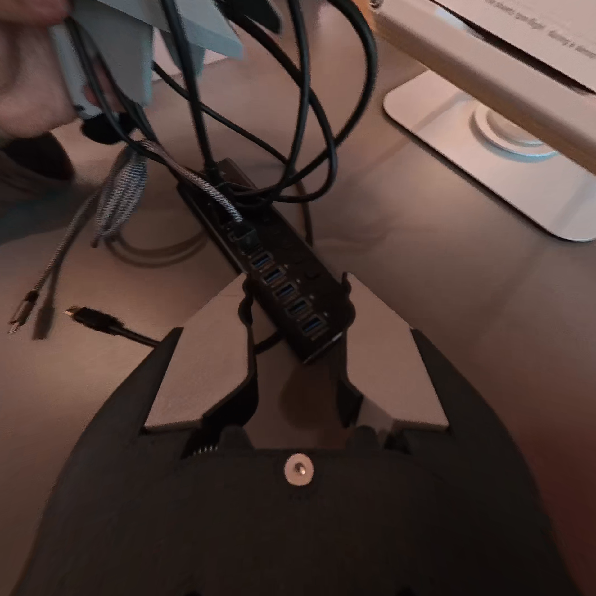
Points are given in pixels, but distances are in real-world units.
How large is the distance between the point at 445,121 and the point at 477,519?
0.31 meters

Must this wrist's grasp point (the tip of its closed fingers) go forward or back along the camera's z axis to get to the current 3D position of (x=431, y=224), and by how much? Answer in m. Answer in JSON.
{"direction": "forward", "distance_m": 0.053}

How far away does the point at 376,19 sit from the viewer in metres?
0.17

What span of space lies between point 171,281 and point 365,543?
0.615 ft

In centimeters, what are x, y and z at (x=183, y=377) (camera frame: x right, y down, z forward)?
(-3.4, 2.3, 7.3)

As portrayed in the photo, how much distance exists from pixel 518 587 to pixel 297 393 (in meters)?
0.13

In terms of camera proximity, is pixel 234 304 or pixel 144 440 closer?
pixel 144 440

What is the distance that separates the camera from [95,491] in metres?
0.05

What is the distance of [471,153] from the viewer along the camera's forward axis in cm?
23.0

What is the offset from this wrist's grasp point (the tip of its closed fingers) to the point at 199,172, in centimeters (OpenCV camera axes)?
(-8.6, -9.6, 6.5)

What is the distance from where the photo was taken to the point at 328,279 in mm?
167

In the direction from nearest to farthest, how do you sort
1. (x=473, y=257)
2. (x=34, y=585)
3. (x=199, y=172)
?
(x=34, y=585)
(x=473, y=257)
(x=199, y=172)

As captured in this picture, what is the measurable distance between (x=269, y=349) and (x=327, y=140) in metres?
0.13

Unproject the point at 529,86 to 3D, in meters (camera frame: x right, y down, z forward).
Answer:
(0.116, -0.106, 0.125)

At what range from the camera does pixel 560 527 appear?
13.4cm

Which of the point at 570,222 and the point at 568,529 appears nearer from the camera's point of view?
the point at 568,529

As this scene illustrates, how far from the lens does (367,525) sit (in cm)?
4.3

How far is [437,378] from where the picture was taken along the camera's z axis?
0.07 meters

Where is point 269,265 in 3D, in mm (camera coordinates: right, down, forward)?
(-20, -22, 173)

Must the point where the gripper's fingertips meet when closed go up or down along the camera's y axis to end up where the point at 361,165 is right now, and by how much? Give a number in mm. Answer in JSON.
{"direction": "up", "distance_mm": 107}

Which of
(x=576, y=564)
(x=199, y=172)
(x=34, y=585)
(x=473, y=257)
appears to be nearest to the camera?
(x=34, y=585)

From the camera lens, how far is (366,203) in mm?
213

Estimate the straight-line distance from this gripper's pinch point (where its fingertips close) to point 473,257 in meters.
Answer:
0.14

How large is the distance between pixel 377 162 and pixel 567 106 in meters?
0.13

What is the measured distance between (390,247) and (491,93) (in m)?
0.10

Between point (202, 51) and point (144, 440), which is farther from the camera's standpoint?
point (202, 51)

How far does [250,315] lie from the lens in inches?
4.62
